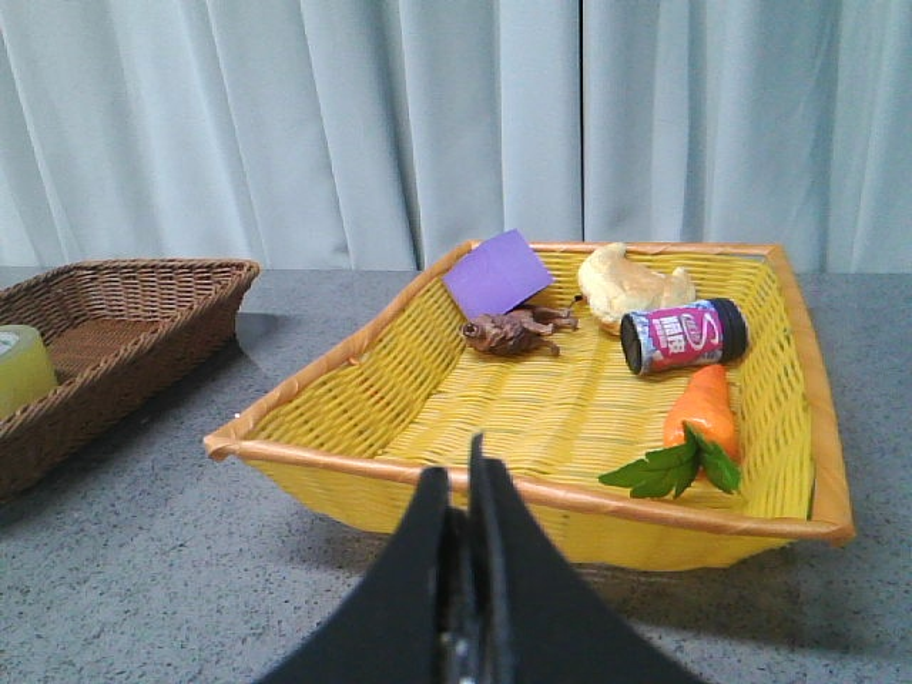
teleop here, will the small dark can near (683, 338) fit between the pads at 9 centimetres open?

Yes.

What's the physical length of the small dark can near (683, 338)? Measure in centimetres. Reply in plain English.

The estimated length of the small dark can near (683, 338) is 8.9 centimetres.

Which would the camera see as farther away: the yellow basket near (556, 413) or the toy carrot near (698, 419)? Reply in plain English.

Of the yellow basket near (556, 413) and the toy carrot near (698, 419), the more remote from the camera is the yellow basket.

